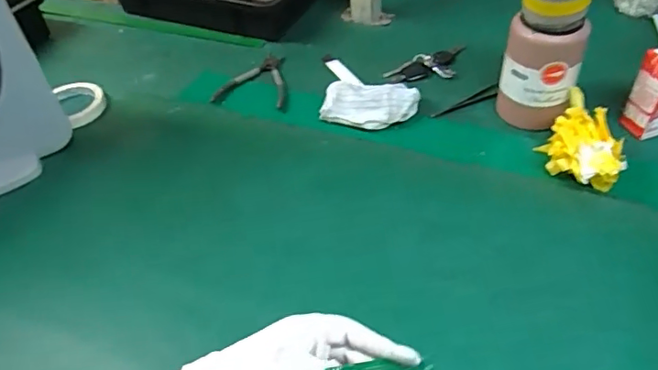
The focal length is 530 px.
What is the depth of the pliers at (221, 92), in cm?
80.8
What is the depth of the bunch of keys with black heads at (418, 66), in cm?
81.0
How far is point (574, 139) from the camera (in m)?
0.60
